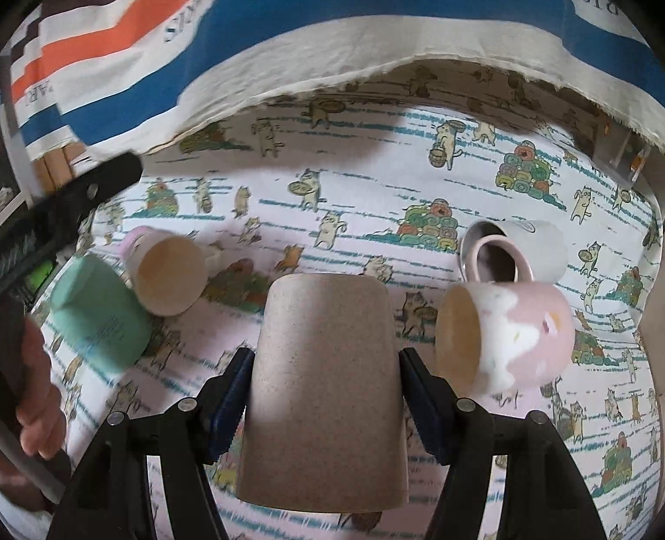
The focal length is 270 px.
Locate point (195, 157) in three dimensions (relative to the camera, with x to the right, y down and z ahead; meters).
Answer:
(-0.184, -0.156, 0.306)

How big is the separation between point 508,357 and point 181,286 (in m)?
0.272

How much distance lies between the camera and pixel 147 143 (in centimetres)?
22.3

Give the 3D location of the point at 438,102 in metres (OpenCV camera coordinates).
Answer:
(0.125, -0.198, 0.251)

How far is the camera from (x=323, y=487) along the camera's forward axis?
6.4 centimetres

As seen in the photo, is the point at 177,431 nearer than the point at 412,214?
Yes

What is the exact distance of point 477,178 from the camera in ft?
0.814

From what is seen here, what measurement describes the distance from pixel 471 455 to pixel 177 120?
0.990ft

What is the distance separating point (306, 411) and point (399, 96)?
1.048 feet

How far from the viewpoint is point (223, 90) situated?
15.9cm

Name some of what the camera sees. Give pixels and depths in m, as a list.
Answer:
- white mug (546, 251): 0.197 m
- white cup (166, 276): 0.215 m
- mint cup (97, 311): 0.152 m
- speckled beige cup (325, 389): 0.089 m
- cat-print cloth (370, 193): 0.297 m

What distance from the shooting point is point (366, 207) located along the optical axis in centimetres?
30.7

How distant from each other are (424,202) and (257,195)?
0.205 m

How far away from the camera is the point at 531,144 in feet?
0.658

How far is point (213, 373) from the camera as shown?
0.193 metres

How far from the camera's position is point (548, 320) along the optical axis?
0.127 m

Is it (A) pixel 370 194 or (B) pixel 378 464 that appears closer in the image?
(B) pixel 378 464

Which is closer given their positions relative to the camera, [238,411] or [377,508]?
[377,508]
